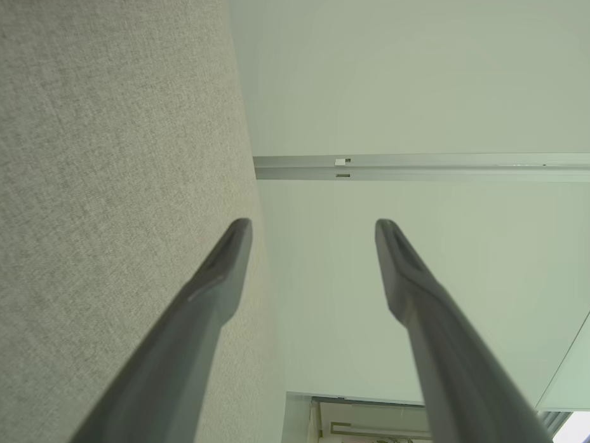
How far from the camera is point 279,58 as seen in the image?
1.992ft

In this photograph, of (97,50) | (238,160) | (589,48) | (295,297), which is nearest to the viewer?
(97,50)

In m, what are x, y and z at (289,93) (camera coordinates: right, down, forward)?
(-0.010, -0.266, 0.645)

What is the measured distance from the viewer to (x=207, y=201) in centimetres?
26.7

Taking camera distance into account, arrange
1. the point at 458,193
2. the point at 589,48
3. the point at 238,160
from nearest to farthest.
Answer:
1. the point at 238,160
2. the point at 589,48
3. the point at 458,193

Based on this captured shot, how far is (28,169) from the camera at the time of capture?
0.120 meters

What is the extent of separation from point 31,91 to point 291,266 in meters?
0.820

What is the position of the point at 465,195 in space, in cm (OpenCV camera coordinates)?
(38.1, -5.8, 68.3)

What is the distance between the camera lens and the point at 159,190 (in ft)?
0.659

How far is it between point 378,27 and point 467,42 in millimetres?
156

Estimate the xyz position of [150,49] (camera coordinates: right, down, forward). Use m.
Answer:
(-0.088, -0.106, 0.189)

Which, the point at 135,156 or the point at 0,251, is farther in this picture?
the point at 135,156

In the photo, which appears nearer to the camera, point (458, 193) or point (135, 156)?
point (135, 156)

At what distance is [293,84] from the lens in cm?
63.2

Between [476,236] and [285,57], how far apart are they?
0.589m

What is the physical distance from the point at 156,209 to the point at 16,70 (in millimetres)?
100

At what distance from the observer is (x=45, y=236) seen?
0.421 feet

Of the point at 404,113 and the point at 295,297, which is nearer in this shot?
the point at 404,113

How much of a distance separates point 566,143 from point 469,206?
0.213m

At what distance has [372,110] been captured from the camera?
626 mm

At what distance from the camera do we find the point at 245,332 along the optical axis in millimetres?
366

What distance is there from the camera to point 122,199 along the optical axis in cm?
17.0

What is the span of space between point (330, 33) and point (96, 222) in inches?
22.08
